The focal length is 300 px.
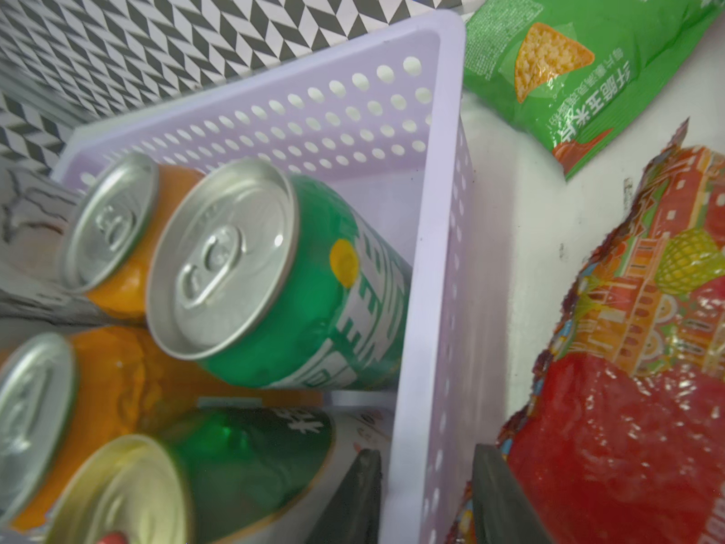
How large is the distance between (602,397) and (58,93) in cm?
77.3

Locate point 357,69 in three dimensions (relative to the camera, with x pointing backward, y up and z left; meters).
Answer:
(-0.155, 0.092, 0.001)

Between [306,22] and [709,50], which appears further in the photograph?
[306,22]

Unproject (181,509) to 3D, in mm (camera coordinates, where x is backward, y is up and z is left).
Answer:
(-70, -48, 38)

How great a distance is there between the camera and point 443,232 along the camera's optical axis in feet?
0.318

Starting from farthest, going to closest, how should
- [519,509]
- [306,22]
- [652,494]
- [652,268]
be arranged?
[306,22]
[652,268]
[652,494]
[519,509]

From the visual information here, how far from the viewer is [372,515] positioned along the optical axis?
76 millimetres

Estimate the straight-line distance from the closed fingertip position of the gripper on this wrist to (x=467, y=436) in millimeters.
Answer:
72

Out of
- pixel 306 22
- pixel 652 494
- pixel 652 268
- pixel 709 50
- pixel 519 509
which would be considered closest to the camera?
pixel 519 509

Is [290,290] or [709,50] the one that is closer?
[290,290]

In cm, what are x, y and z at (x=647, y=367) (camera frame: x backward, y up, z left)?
(-8.9, -3.0, -9.8)

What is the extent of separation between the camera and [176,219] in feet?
0.337

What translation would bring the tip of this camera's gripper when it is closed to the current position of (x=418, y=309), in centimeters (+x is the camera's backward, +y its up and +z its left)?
(-0.2, 4.3, -0.2)

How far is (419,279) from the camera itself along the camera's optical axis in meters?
0.095

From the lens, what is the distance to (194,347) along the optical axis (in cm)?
8.5

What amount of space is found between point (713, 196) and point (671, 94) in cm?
9.0

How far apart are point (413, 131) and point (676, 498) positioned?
0.184 m

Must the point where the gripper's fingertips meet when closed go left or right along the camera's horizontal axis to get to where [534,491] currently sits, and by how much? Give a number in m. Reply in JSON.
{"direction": "right", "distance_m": 0.050}

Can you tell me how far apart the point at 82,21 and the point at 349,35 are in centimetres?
31.9

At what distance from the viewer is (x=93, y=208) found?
0.452 feet

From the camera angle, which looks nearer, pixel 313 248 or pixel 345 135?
pixel 313 248

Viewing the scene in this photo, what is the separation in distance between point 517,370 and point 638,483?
6.6cm

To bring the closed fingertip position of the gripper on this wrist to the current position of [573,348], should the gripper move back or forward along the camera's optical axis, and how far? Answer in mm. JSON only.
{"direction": "forward", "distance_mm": 20}

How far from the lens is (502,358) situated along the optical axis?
15.0 centimetres

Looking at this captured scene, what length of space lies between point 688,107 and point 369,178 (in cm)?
18.4

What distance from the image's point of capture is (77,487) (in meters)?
0.081

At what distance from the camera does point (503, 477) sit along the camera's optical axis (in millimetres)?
69
